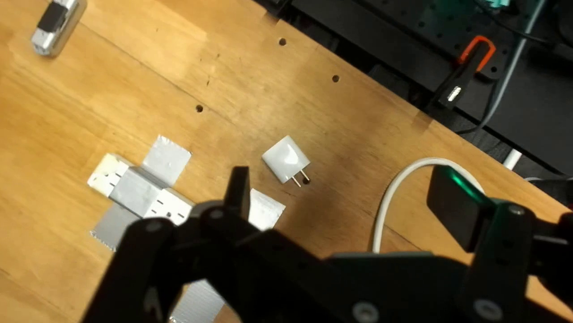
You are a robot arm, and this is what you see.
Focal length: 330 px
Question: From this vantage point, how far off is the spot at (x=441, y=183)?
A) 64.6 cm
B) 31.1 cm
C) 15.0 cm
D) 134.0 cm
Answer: C

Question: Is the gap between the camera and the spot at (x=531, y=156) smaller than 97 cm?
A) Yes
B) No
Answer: A

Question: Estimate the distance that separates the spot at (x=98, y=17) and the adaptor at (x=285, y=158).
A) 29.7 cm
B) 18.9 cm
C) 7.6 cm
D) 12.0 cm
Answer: A

